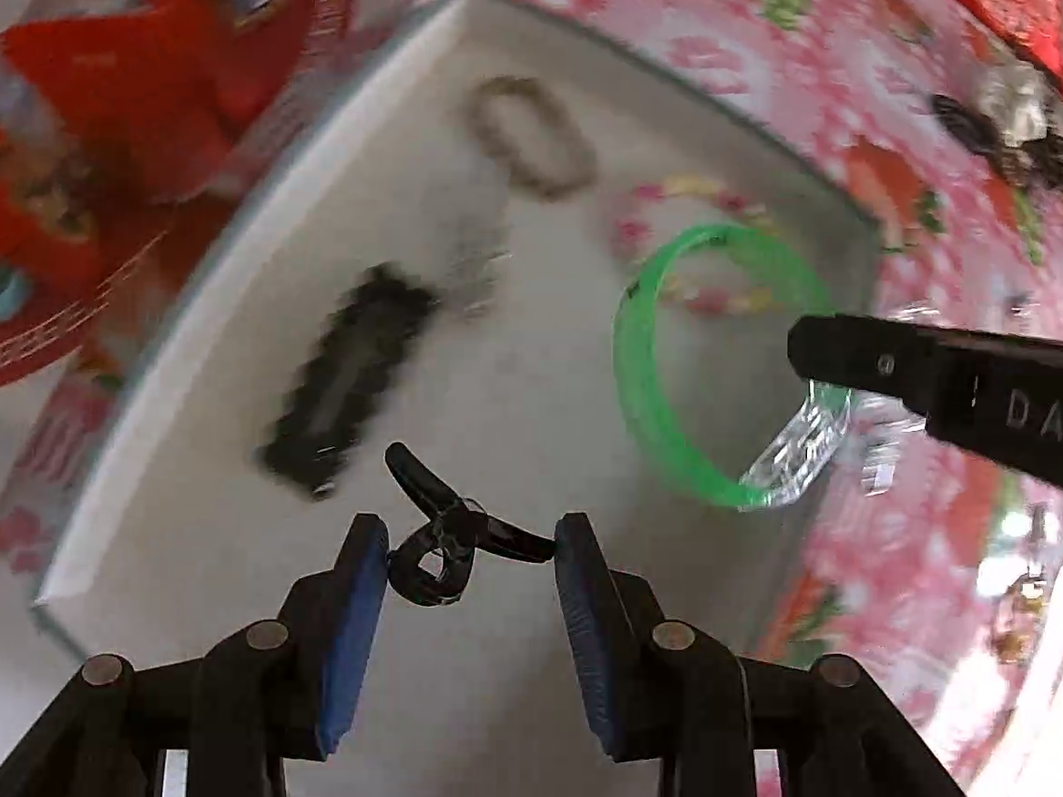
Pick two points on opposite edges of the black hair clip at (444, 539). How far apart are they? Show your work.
True size ~ 2.7 cm
Endpoints: (406, 599), (471, 499)
Apparent size = sqrt((471 - 406)**2 + (599 - 499)**2) = 119 px
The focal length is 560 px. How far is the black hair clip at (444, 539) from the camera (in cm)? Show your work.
Depth = focal length * true size / apparent size = 560 * 2.7 / 119 = 12.7 cm
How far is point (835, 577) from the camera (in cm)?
18.9
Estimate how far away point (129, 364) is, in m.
0.17
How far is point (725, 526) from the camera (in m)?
0.18
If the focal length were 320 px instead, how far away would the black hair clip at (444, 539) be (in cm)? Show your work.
Depth = focal length * true size / apparent size = 320 * 2.7 / 119 = 7.3 cm
